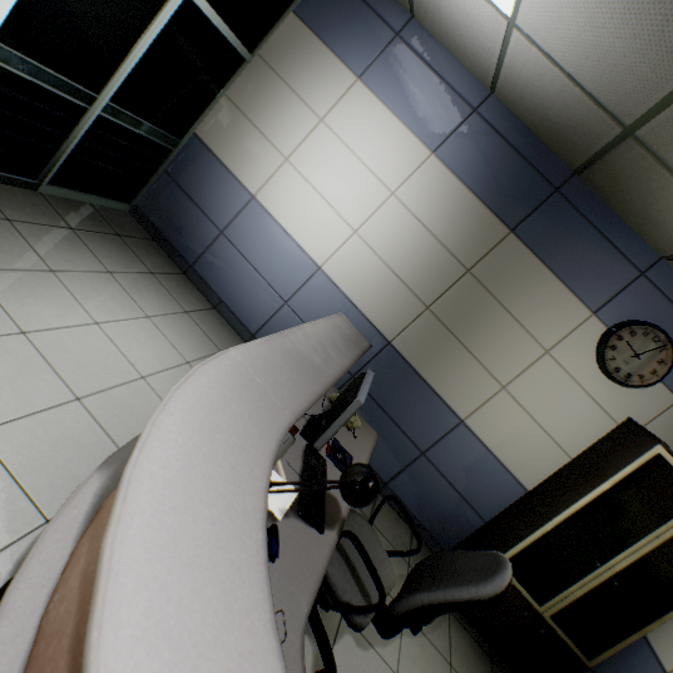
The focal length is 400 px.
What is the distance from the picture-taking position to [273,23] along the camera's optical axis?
3.65 metres

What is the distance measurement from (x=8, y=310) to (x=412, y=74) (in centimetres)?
357

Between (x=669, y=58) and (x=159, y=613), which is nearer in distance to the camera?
(x=159, y=613)

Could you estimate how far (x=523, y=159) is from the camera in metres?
3.34

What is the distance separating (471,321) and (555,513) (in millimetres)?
1678

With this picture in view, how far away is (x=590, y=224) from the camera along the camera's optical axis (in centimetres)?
328

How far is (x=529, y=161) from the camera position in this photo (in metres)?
3.33

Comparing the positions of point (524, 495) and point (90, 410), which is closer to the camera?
point (90, 410)

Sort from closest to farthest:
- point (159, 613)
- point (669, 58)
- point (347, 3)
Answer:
point (159, 613), point (669, 58), point (347, 3)

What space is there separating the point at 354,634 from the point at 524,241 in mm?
3212

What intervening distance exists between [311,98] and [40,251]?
2.63 metres

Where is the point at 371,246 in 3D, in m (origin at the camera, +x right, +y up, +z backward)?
(0.34, 0.87, -3.78)

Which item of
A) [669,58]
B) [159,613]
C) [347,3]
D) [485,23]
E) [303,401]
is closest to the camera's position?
[159,613]

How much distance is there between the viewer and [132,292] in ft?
11.1

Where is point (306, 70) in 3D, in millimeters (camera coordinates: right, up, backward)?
(-282, 2545, -3695)

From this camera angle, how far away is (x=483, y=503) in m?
3.85

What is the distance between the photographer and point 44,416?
211 cm

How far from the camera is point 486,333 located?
3.63 meters

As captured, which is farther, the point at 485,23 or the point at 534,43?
the point at 485,23

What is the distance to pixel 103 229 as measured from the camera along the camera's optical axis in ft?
12.2

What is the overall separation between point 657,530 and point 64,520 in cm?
378

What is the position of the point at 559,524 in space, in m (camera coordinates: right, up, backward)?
(1.76, -1.47, -3.18)

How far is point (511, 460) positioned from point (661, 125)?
285 cm
